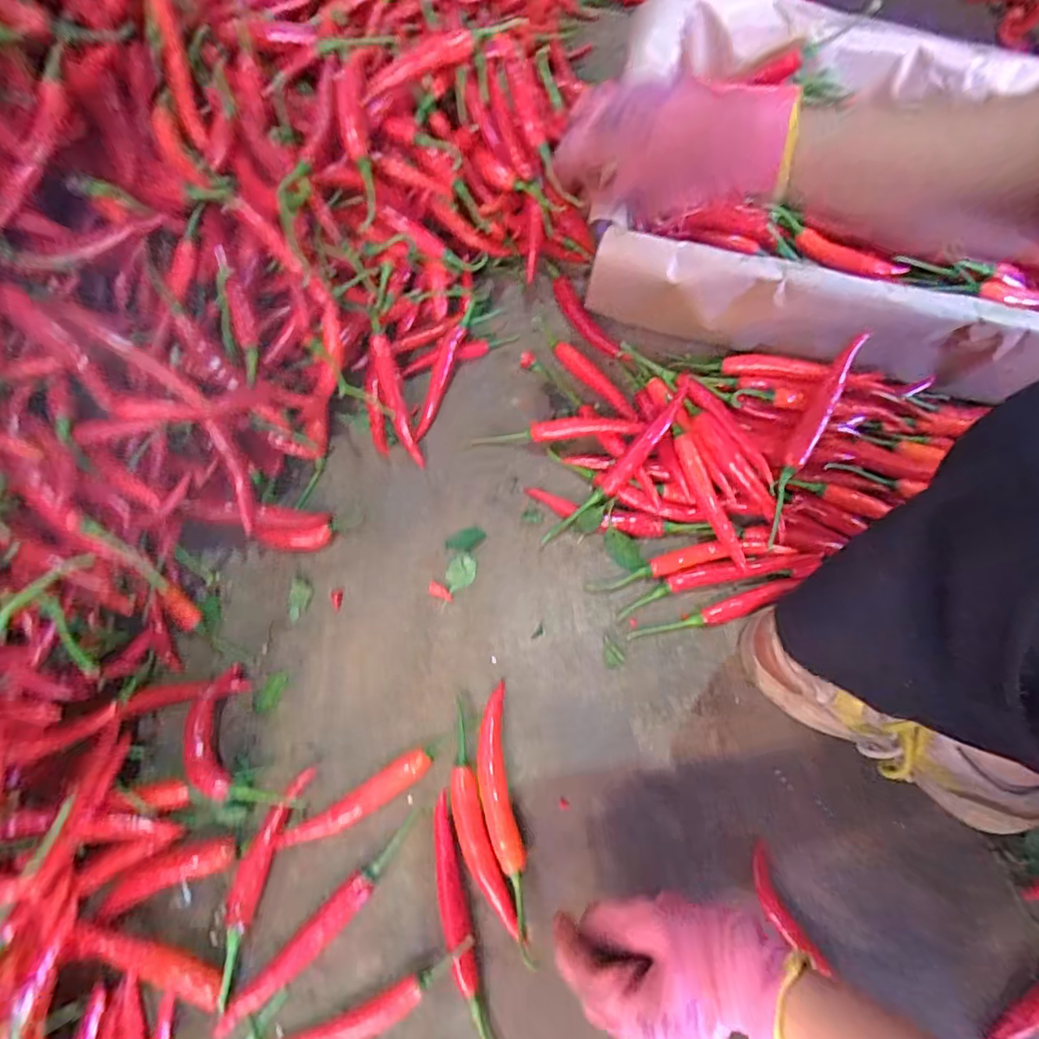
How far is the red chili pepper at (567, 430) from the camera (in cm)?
52.3
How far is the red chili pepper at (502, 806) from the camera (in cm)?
41.6
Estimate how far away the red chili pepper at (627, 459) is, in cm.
49.9
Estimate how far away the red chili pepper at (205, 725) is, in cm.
43.2
